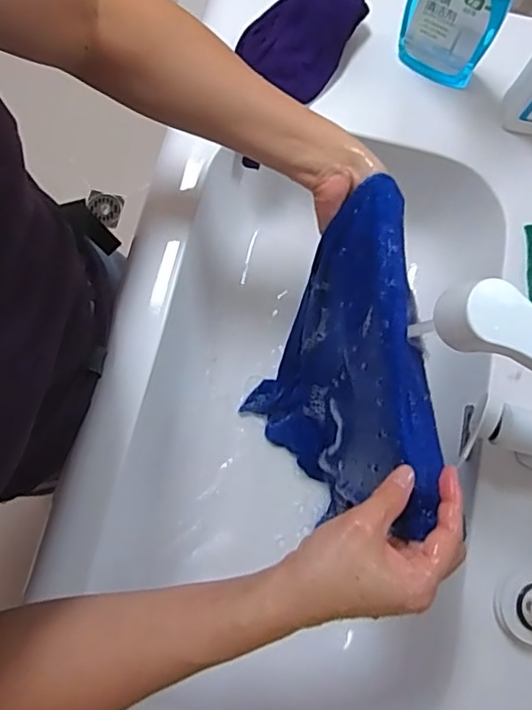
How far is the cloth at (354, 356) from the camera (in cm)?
55.4
